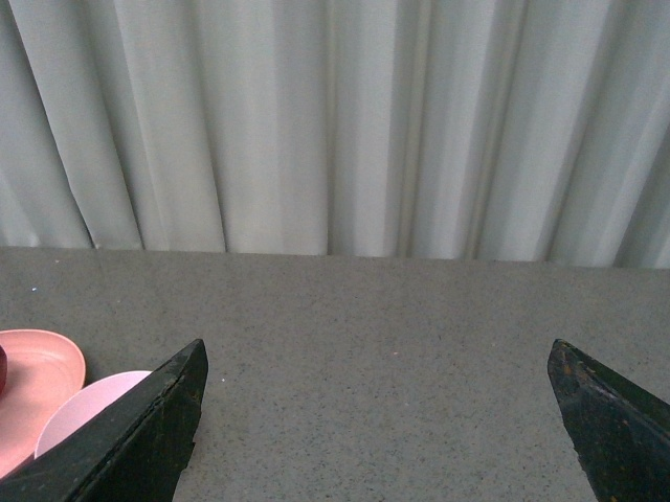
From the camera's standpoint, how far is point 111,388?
15.49 inches

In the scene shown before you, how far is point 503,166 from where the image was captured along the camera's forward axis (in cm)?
67.0

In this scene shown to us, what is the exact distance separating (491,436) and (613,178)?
46.2cm

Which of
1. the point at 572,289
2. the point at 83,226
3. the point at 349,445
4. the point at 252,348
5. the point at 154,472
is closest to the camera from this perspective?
the point at 154,472

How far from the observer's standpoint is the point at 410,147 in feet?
2.13

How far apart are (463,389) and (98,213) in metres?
0.59

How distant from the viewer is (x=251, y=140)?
0.61 meters

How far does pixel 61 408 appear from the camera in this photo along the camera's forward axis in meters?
0.36

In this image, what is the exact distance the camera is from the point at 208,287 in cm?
61.6

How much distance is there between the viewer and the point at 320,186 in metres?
0.65

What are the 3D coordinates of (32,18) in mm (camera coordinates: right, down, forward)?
(-368, -290, 503)

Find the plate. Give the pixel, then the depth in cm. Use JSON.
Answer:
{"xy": [37, 388], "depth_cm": 44.6}

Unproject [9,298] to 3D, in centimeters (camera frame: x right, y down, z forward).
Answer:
(-46.3, 6.0, 58.7)

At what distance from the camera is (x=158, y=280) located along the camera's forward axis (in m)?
0.63

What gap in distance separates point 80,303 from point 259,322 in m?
0.26

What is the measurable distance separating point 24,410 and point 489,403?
481 mm

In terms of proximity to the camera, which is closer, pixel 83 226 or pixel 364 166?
pixel 364 166

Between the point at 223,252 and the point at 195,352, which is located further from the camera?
the point at 223,252
